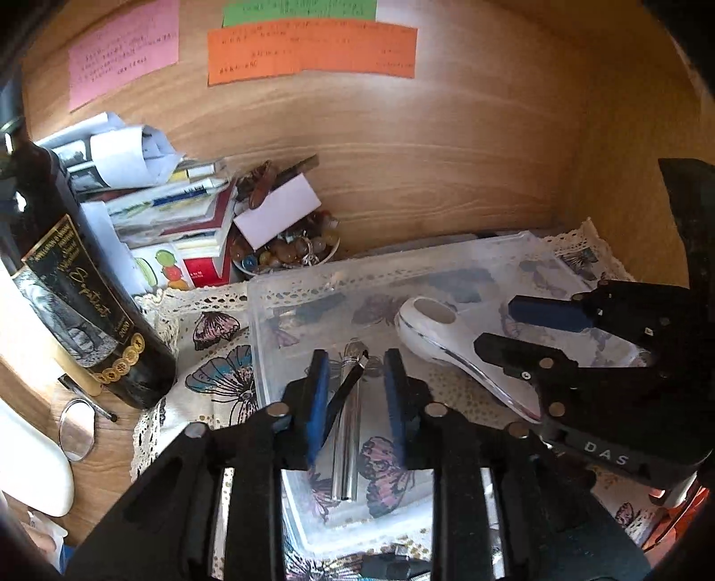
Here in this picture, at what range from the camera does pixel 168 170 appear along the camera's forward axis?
0.591ft

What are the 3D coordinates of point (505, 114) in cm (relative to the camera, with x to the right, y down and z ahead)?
(19.0, -22.6, 26.4)

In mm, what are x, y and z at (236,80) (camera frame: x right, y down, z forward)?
(-114, -195, 182)

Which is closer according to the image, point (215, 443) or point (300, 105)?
point (215, 443)

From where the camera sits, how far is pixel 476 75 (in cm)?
22.5

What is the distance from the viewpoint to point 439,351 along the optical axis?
0.186 m

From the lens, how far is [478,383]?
194 millimetres

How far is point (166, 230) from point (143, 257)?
1.09 inches

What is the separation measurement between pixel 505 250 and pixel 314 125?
0.277m

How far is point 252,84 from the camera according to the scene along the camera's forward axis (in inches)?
7.49

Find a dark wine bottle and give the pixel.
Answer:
(81, 286)

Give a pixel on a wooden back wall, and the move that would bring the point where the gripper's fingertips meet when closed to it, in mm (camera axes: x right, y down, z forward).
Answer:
(425, 156), offset (79, -190, 159)

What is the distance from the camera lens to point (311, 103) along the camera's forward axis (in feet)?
0.726

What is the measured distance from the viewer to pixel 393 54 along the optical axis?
0.653 feet

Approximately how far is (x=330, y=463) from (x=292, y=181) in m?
0.212

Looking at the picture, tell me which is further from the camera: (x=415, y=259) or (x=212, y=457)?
(x=415, y=259)

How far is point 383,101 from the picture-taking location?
235 mm

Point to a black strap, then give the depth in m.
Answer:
(343, 391), 0.174 m

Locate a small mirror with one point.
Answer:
(76, 429)

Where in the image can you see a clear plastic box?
[277,295]

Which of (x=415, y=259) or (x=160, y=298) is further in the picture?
(x=415, y=259)

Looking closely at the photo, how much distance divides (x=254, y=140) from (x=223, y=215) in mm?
101
